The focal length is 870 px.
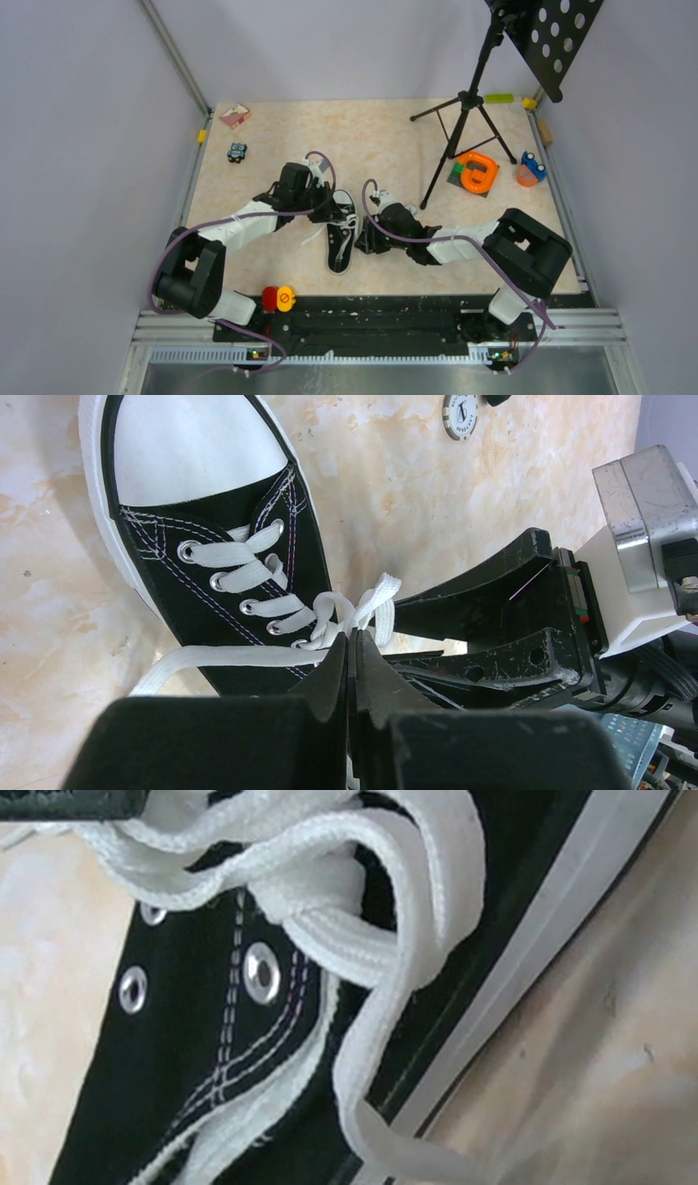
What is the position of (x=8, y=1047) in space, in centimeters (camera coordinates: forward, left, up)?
(26.3, 9.4, -1.8)

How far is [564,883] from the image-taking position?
13.2 centimetres

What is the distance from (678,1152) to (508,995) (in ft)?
0.129

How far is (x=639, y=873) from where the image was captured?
145mm

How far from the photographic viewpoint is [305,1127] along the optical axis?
0.149 metres

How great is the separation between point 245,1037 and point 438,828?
0.057 metres

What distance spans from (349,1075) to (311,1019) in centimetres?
1.8

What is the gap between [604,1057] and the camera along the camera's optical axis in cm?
14.7

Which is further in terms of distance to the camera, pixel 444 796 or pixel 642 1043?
pixel 642 1043

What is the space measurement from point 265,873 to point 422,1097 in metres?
0.048

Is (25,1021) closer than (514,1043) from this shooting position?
No

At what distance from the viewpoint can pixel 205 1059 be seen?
0.158 meters

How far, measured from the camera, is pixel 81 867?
24.1 centimetres

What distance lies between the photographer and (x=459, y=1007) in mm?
138

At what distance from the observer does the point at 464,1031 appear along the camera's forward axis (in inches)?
5.60

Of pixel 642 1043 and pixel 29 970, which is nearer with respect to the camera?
pixel 642 1043

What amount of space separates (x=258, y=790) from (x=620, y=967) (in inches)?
2.74

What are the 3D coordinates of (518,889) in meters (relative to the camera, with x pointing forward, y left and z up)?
(0.132, -0.026, 0.015)

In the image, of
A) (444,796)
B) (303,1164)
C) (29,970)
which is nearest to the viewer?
(444,796)

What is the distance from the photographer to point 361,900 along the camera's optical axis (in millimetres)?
134

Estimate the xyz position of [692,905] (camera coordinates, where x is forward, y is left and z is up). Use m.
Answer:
(0.138, -0.057, 0.014)

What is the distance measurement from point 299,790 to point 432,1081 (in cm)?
5.7

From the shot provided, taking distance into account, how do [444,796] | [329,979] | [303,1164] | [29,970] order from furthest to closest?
[29,970] → [303,1164] → [329,979] → [444,796]
